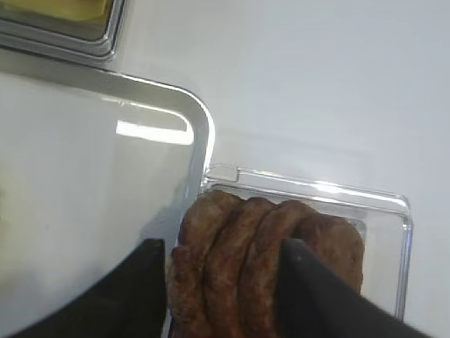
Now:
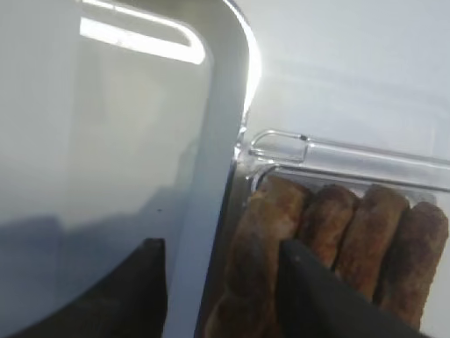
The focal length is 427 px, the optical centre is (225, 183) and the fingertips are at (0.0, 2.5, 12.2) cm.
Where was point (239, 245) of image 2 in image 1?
[184, 218]
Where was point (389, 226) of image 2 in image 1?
[288, 218]
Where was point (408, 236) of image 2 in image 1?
[304, 227]
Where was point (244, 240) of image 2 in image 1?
[187, 216]
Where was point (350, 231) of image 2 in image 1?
[263, 220]
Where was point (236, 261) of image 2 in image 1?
[182, 225]
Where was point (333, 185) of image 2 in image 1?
[258, 197]
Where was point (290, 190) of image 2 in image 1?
[224, 195]
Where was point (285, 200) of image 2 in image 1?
[218, 198]
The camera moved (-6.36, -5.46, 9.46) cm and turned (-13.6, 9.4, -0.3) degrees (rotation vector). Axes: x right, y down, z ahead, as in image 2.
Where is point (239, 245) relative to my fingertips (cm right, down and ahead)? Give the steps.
In image 1: (184, 218)
Lens distortion: small
Corrected for the turn = (184, 218) rotated by (13.6, -9.4, 0.3) degrees = (111, 115)
Parallax in y = 115 − 245 = -130 px
Pixels from centre = 115 − 183 = -68 px
Depth = (focal length × move down − pixels from centre × move ahead) / parallax = (427 × (-5.46) − (-68) × 9.46) / (-130) = (-2331.42 − (-643.28)) / (-130) = -1688.14 / (-130) = 13.0 cm
Right of the camera = (x − centre x) × depth / focal length = (239 − 225) × 13.0 / 427 = 0.4 cm
Down from the camera = (y − centre y) × depth / focal length = (245 − 183) × 13.0 / 427 = 1.9 cm
Offset = (right, down, depth) − fingertips = (0.4, 1.9, 13.0) − (0.0, 2.5, 12.2) = (0.4, -0.6, 0.8) cm
Would closing now pinch that exact spot? maybe
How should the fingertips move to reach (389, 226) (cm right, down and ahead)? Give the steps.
In image 1: (288, 218)
Lens distortion: small
Corrected for the turn = (288, 218) rotated by (13.6, -9.4, 0.3) degrees = (217, 116)
Parallax in x = 217 − 389 = -172 px
Pixels from centre = 217 − 225 = -8 px
Depth = (focal length × move right − pixels from centre × move ahead) / parallax = (427 × (-6.36) − (-8) × 9.46) / (-172) = (-2715.72 − (-75.68)) / (-172) = -2640.04 / (-172) = 15.3 cm
Right of the camera = (x − centre x) × depth / focal length = (389 − 225) × 15.3 / 427 = 5.9 cm
Down from the camera = (y − centre y) × depth / focal length = (226 − 183) × 15.3 / 427 = 1.5 cm
Offset = (right, down, depth) − fingertips = (5.9, 1.5, 15.3) − (0.0, 2.5, 12.2) = (5.9, -1.0, 3.1) cm
Would closing now pinch that exact spot? no
